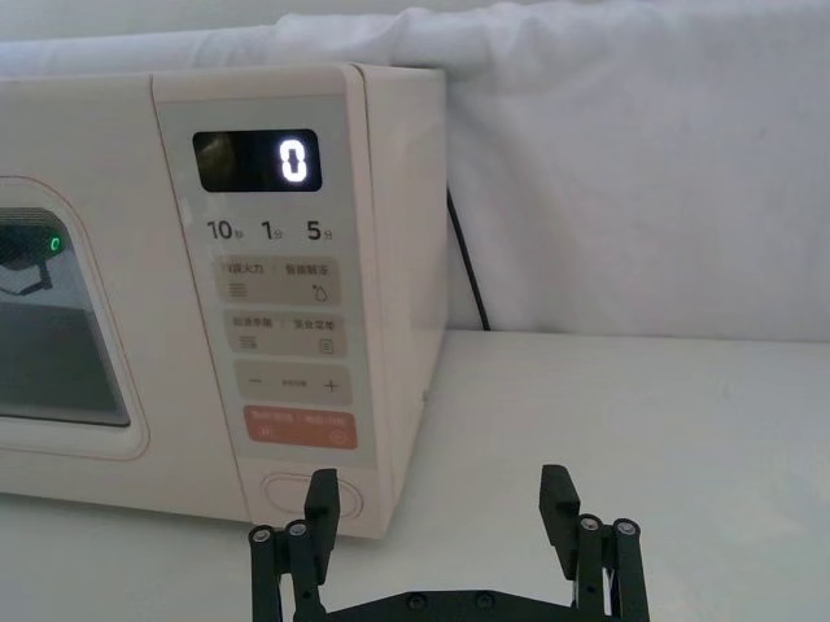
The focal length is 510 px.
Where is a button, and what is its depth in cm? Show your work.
Position in the image: (306, 382)
Edges: (238, 379), (349, 386)
Apparent size = √((349 - 238)² + (386 - 379)²) = 111 px
True size ≈ 5.6 cm
Depth = focal length × true size / apparent size = 510 × 5.6 / 111 = 25.7 cm
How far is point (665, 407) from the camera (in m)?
0.41
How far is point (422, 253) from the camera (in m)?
0.35
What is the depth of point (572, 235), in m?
0.48
